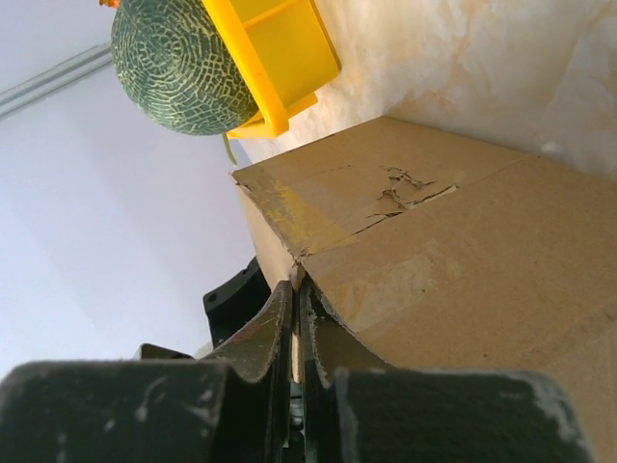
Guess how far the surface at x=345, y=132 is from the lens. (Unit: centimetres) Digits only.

21.0

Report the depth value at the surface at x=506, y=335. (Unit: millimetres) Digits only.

93

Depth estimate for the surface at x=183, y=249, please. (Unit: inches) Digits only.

31.7

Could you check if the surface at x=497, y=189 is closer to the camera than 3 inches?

no

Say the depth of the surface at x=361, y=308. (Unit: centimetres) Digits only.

10.6

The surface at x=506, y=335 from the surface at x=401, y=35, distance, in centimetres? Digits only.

14.6

